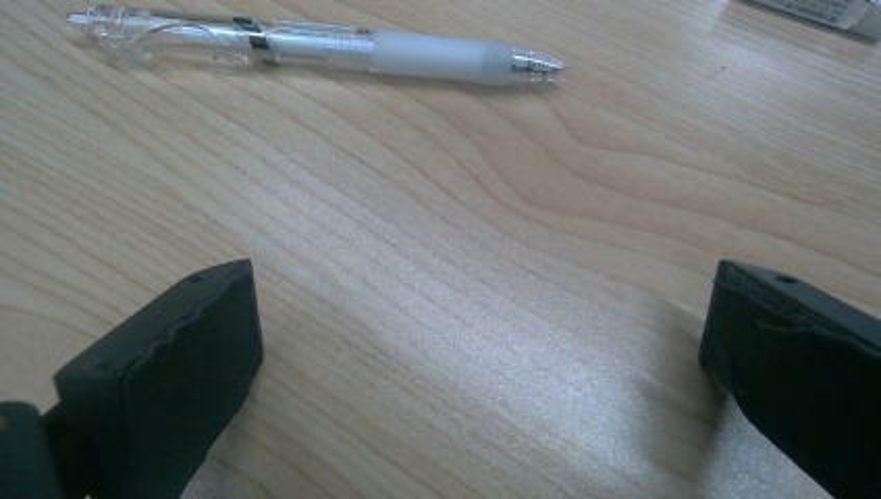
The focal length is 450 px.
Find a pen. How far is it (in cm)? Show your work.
Location: (148, 36)
Edges: (76, 30), (560, 73)
Size in pixels = √((560 - 76)² + (73 - 30)²) = 486 px
Physical size ≈ 14.6 cm
Depth = focal length · physical size / size in pixels = 450 · 14.6 / 486 = 13.5 cm
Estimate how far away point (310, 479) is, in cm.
8.6
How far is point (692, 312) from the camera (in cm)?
10.1
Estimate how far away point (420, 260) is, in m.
0.107
